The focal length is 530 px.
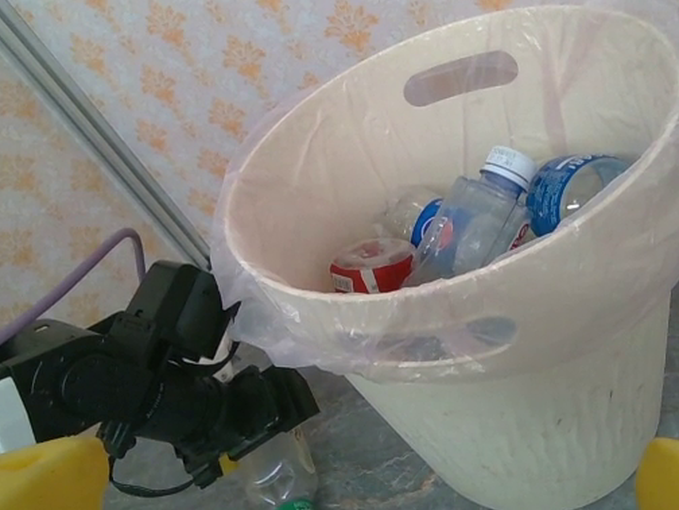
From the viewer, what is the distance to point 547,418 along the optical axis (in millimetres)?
286

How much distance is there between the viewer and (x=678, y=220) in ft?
0.722

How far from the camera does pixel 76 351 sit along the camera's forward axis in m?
0.321

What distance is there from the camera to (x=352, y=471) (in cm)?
50.0

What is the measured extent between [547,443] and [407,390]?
0.339 feet

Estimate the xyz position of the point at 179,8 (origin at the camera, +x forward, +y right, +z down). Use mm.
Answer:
(584, -172, -266)

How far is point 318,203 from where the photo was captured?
1.362 ft

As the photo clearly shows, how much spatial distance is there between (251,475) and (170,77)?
18.69 inches

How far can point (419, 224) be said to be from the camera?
1.308ft

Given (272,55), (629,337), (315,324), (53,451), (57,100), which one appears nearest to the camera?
(53,451)

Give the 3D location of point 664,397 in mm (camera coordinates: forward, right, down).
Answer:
(419, 272, 119)

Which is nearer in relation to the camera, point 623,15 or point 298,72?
point 623,15

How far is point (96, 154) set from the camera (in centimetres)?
77.6

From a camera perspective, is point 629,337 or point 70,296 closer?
point 629,337

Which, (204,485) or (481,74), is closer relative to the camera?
(481,74)

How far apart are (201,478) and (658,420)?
1.262 feet

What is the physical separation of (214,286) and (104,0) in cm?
41.8

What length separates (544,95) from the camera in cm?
38.0

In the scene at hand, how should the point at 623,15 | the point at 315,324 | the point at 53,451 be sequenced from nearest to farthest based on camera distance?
1. the point at 53,451
2. the point at 315,324
3. the point at 623,15

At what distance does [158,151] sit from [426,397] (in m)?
0.630

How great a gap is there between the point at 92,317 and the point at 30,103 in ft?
0.974

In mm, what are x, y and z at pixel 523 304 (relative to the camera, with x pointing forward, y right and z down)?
(210, 75, 20)

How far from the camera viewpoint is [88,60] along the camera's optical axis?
2.272 feet
